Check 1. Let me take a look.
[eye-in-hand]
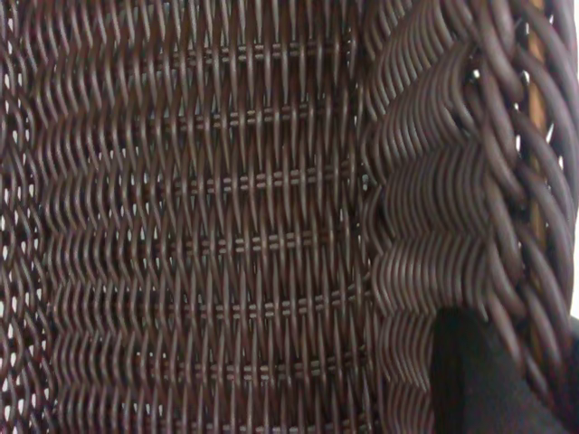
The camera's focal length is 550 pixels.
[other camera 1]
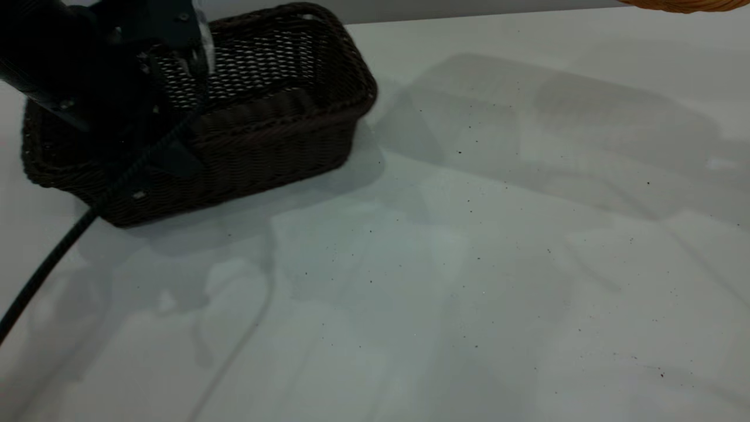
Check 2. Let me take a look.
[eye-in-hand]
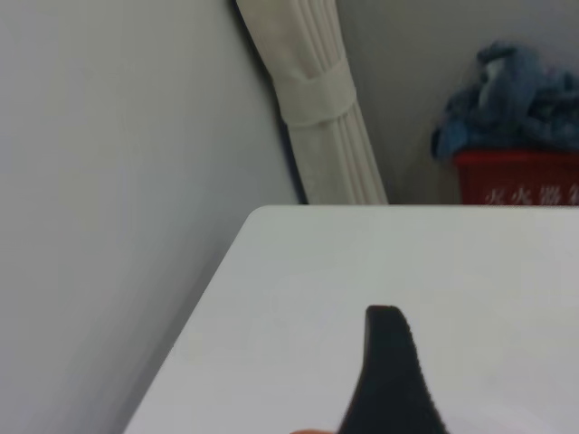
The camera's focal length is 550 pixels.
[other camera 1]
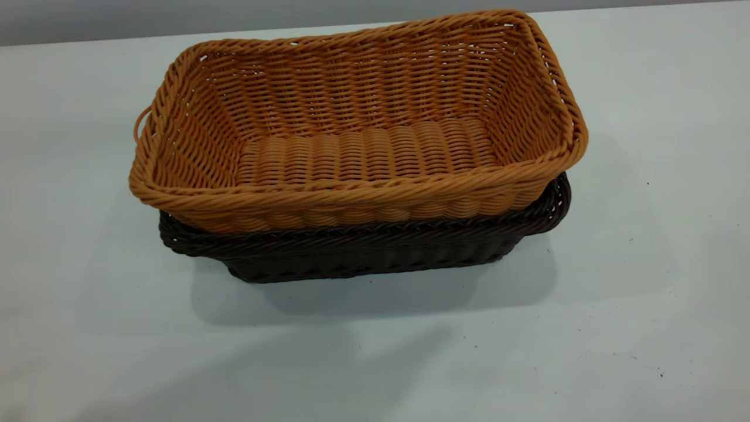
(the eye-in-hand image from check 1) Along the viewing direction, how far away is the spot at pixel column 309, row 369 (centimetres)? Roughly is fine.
21 centimeters
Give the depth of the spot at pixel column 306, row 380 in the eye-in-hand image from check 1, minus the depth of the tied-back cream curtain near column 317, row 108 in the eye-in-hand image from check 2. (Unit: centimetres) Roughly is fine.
-76 centimeters
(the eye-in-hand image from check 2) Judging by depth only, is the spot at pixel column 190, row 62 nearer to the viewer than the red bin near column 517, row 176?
yes
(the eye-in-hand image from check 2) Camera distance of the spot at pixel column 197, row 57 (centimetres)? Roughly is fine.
77 centimeters
